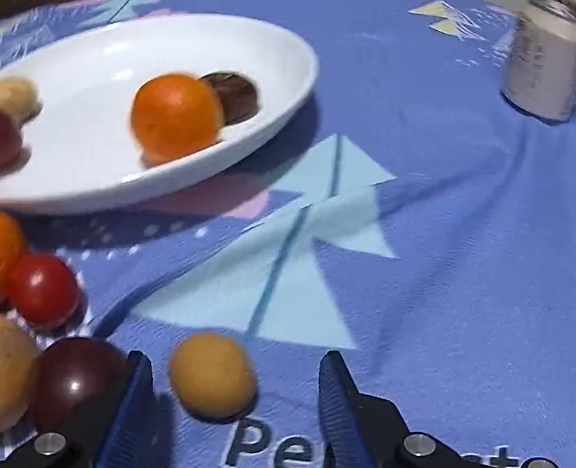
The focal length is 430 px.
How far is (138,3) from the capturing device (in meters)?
0.49

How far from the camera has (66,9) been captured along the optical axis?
1.674 feet

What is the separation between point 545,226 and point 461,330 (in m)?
0.09

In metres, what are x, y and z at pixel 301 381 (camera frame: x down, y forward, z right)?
(0.051, 0.145, 0.005)

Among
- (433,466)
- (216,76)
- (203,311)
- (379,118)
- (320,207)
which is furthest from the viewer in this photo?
(379,118)

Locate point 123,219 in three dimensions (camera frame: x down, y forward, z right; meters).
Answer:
(-0.007, 0.202, -0.080)

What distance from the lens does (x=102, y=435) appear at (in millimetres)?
75

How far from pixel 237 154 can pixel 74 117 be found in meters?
0.15

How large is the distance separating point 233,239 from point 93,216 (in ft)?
0.25

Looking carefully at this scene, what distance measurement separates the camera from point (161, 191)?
0.18 m

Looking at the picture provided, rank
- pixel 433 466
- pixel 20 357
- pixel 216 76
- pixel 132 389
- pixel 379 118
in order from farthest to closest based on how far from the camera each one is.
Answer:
1. pixel 379 118
2. pixel 216 76
3. pixel 20 357
4. pixel 132 389
5. pixel 433 466

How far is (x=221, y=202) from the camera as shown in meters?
0.21

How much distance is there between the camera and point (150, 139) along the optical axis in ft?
0.64

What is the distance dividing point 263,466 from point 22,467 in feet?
0.26

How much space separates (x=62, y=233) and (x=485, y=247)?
20.6cm

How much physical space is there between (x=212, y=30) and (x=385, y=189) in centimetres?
21.8

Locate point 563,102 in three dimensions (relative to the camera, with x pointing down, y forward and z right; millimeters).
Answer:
(-104, 277, 218)

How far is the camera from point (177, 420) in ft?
0.43

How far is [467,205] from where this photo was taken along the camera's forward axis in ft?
0.70

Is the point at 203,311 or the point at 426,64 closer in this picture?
the point at 203,311

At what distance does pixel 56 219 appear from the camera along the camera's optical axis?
0.659ft

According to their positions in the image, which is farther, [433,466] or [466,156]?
[466,156]

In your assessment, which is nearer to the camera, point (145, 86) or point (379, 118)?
point (145, 86)
